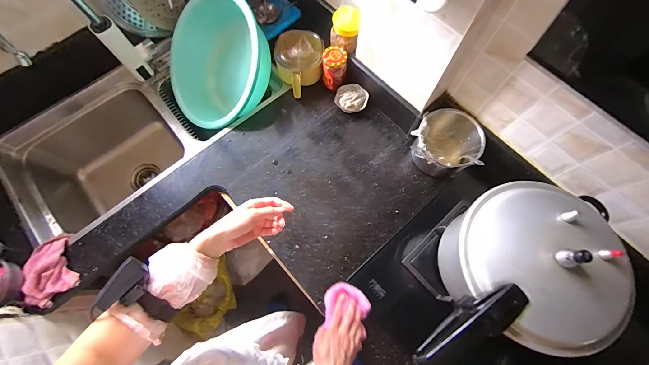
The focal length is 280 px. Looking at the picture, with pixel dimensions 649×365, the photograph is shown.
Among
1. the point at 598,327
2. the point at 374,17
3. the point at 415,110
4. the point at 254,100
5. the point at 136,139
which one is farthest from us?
the point at 136,139

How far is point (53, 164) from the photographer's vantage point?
93.2 cm

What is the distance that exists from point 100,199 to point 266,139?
2.397 feet

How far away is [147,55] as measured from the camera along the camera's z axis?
846 millimetres

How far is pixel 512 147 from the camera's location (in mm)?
667

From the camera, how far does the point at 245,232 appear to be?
486mm

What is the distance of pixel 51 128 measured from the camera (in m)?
0.85

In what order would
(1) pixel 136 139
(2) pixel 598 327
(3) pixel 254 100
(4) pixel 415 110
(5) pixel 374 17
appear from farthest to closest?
1. (1) pixel 136 139
2. (3) pixel 254 100
3. (4) pixel 415 110
4. (5) pixel 374 17
5. (2) pixel 598 327

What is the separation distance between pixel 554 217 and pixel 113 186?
4.329 ft

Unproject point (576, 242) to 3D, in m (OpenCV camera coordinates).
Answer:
(0.395, 0.094, 0.437)

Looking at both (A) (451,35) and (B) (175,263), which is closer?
(B) (175,263)

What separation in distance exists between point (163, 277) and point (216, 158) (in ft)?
1.38

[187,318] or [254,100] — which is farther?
[187,318]

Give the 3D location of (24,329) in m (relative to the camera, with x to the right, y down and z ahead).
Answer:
(-0.628, 0.308, 0.582)

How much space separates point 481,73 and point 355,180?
15.03 inches

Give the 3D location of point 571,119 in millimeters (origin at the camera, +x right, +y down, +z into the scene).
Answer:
(470, -120, 530)

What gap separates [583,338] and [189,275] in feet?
1.94

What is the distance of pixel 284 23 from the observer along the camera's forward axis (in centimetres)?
89.8

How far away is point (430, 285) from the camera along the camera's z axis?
2.165 feet

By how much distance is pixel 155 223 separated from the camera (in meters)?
0.72

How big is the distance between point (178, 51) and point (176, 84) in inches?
4.30

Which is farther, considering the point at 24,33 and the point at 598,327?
the point at 24,33

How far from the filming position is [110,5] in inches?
30.33
